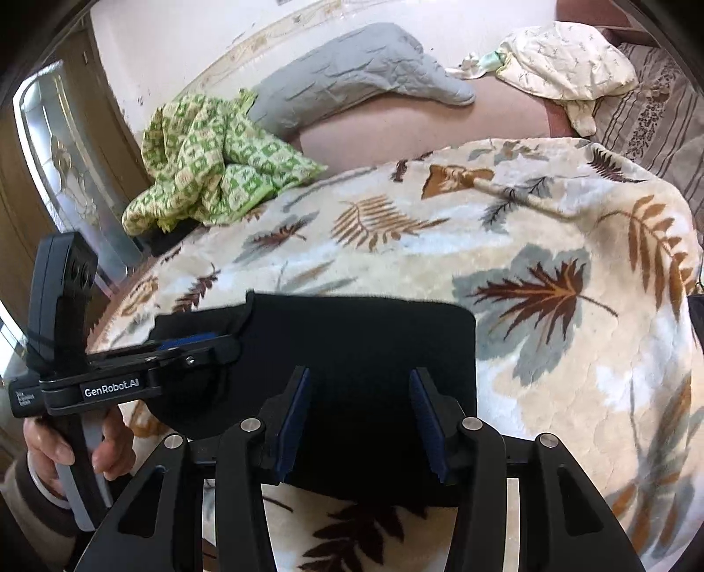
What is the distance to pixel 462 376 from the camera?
140 mm

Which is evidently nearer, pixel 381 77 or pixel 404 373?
pixel 404 373

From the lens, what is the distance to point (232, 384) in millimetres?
175

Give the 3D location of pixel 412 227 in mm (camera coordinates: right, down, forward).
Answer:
(67, -94, 323)

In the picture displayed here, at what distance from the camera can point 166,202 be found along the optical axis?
0.553m

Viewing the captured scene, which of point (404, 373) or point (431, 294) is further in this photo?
point (431, 294)

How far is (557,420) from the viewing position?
0.118 metres

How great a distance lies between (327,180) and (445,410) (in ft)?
1.964

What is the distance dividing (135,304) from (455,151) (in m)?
0.789

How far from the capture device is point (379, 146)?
1.870 feet

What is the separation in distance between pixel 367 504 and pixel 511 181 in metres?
0.412

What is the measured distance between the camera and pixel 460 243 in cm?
26.8

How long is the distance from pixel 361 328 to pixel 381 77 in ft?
1.895

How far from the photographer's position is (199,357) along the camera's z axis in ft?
0.511

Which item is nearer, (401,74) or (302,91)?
(401,74)

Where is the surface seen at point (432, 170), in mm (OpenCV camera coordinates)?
(127, -228, 414)

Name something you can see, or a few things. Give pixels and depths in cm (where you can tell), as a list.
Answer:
- grey quilted pillow [352,75]: 44.0 cm
- pants [361,343]: 16.7 cm
- cream pillow [568,62]
- green checked cloth [211,167]: 53.0 cm
- mirrored door [57,163]

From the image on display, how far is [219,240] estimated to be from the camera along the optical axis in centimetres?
50.2
